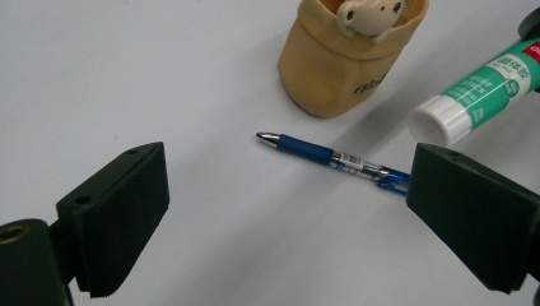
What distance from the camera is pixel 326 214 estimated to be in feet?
0.59

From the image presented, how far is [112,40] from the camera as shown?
0.22m

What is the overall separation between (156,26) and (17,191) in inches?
6.27

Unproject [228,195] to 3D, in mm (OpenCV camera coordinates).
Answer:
(-27, 27, 178)

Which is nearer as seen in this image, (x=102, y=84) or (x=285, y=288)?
(x=285, y=288)

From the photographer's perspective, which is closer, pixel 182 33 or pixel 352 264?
pixel 352 264

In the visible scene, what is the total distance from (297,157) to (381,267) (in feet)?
0.29

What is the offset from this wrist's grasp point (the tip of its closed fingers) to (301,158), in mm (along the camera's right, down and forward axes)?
(12, 2, 84)

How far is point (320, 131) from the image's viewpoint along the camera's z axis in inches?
8.17

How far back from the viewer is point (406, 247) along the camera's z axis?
177mm

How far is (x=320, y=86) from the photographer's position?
0.605 feet

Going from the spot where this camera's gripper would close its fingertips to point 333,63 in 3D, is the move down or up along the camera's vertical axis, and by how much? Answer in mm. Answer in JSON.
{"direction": "up", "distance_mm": 57}

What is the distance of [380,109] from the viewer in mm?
225

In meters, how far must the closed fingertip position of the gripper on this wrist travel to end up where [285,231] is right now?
0.08

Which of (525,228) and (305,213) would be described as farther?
(305,213)

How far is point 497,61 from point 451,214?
0.332 ft

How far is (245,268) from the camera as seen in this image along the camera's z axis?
16.0 cm

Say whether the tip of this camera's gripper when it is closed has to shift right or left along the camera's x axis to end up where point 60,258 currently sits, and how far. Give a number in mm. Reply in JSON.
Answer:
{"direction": "left", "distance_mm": 53}

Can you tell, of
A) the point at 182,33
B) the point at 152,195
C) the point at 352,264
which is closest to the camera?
the point at 152,195

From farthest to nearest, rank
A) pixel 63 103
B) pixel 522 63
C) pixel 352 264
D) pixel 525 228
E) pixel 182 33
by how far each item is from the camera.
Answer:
pixel 182 33
pixel 63 103
pixel 352 264
pixel 522 63
pixel 525 228

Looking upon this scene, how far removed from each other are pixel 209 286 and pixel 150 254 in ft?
0.13

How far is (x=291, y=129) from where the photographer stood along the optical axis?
8.10 inches

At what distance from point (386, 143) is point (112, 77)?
0.21m

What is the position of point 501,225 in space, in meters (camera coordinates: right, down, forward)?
(0.057, 0.018, 0.067)

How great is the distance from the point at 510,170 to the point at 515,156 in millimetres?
16

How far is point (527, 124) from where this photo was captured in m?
0.24

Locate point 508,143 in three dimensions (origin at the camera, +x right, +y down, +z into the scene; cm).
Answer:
(19.6, -0.8, 22.5)
